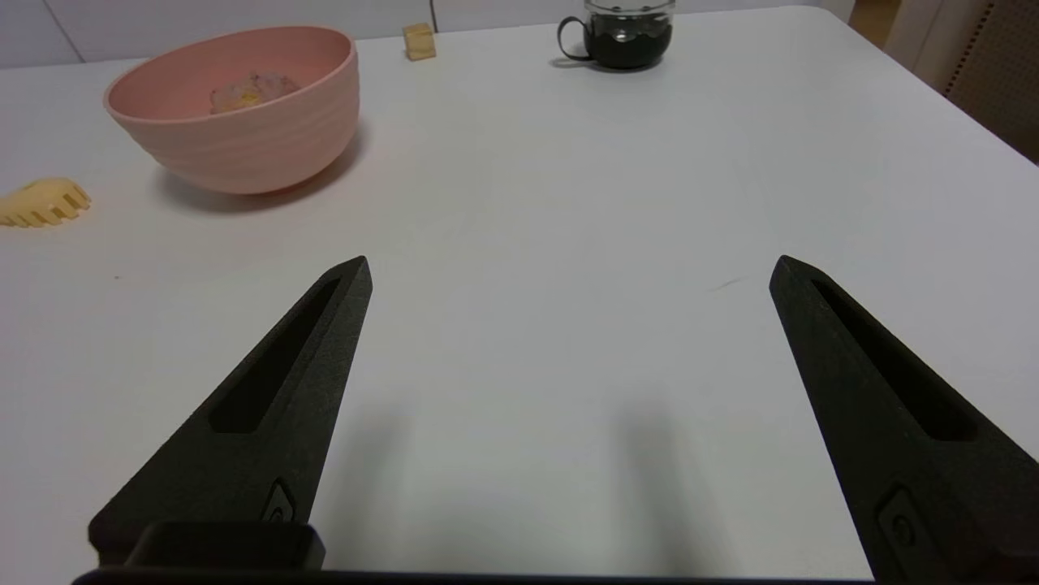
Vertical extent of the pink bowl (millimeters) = 75
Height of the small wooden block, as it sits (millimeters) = 24
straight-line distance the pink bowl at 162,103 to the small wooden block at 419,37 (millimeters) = 244
